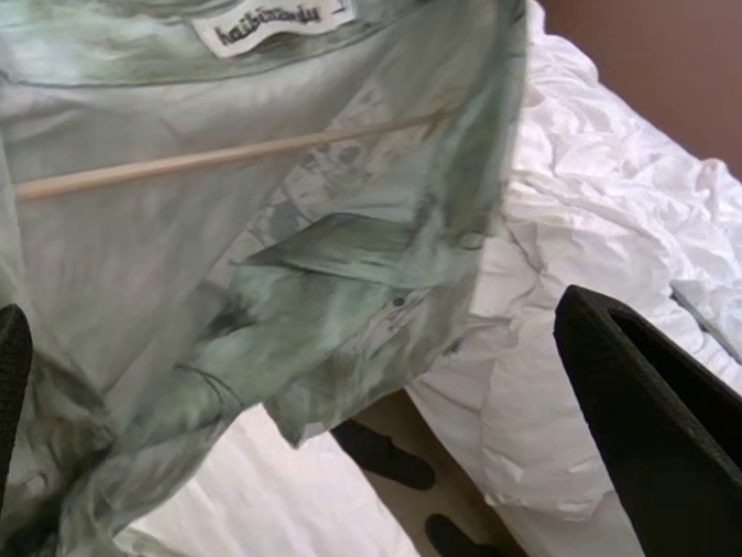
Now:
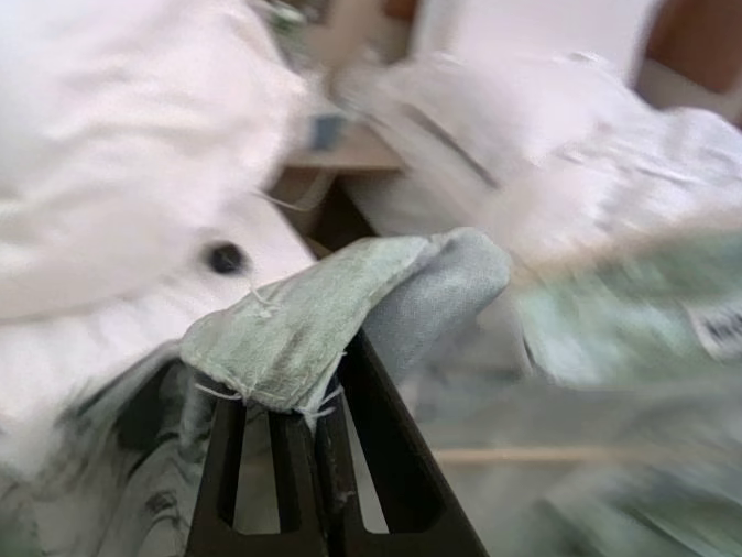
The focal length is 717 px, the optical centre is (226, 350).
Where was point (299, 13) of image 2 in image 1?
out of view
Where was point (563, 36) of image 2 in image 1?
out of view
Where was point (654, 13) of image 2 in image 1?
out of view
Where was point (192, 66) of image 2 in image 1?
out of view
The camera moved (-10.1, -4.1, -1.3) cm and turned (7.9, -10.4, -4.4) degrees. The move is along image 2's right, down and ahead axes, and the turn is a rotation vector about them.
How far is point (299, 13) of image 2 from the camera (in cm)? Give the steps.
Match in image 1: out of view, so can't triangulate
Depth: about 177.7 cm
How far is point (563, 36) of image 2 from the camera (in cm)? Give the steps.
Match in image 1: out of view, so can't triangulate
Depth: about 183.4 cm
